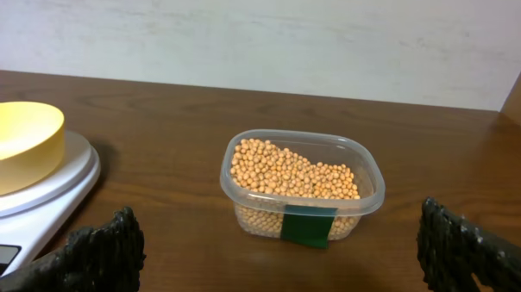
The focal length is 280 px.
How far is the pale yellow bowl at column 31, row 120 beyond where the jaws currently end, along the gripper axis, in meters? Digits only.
0.214
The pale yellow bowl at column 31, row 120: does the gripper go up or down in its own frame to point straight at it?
down
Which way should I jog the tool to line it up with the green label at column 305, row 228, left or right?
right
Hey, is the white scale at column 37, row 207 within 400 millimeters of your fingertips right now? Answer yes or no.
yes
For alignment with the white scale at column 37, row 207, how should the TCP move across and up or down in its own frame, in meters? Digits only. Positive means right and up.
-0.229, -0.103
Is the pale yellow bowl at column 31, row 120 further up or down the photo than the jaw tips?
up
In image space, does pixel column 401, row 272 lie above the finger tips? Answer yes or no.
no
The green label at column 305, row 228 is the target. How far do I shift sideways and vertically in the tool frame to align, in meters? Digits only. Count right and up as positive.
0.030, -0.122
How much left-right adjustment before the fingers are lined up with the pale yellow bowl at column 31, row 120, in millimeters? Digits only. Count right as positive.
-271
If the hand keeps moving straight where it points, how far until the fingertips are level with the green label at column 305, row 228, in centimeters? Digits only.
13.6
